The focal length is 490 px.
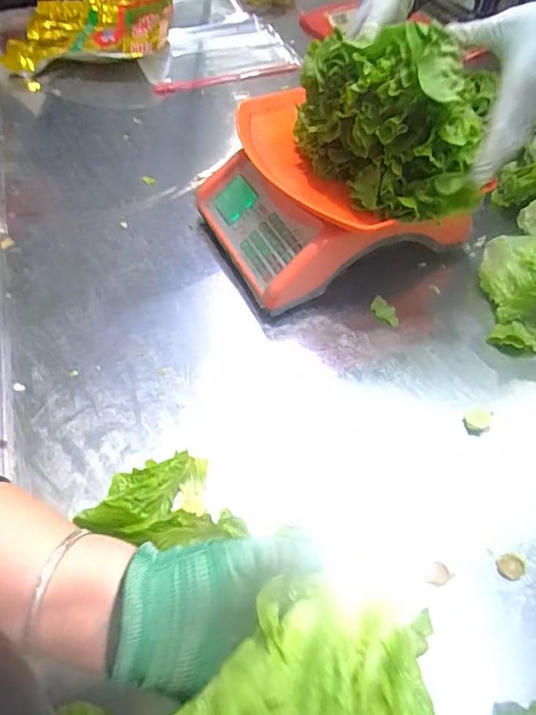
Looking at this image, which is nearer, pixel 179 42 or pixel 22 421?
pixel 22 421

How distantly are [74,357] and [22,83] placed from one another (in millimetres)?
780

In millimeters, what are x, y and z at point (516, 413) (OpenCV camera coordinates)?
(258, 58, 505)

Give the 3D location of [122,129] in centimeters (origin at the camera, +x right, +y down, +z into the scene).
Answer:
(-25.9, -40.6, 86.4)

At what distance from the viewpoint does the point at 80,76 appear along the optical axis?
97.4cm

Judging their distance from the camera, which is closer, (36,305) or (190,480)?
(190,480)

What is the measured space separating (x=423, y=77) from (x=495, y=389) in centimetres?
31.6

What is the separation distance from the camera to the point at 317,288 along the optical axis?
57.5cm

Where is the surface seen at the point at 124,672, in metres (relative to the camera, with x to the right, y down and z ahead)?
(-0.070, 0.155, 0.238)

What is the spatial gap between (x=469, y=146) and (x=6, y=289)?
0.55m

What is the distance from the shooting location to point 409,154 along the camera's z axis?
18.42 inches

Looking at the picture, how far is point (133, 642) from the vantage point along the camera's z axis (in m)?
0.24

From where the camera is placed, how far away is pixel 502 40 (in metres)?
0.47

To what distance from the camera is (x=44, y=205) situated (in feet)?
2.40

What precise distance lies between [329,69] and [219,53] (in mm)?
767

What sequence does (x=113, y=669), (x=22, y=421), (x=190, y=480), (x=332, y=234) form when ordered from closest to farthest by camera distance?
(x=113, y=669), (x=190, y=480), (x=22, y=421), (x=332, y=234)

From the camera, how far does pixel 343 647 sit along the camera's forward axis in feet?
0.81

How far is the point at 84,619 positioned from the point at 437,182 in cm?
45.9

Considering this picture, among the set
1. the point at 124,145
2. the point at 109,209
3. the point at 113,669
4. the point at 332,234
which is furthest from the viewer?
the point at 124,145

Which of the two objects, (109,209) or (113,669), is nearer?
(113,669)

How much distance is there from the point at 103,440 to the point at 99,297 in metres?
0.21

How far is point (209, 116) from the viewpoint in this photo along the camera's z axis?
92.6 centimetres

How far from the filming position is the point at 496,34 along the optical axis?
1.518 ft
